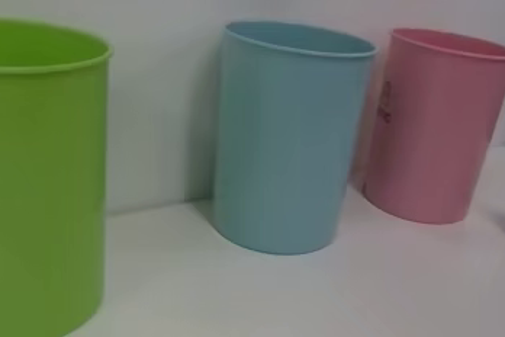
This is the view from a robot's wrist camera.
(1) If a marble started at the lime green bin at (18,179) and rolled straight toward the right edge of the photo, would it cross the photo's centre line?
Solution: yes
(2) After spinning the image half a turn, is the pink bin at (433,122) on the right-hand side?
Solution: no
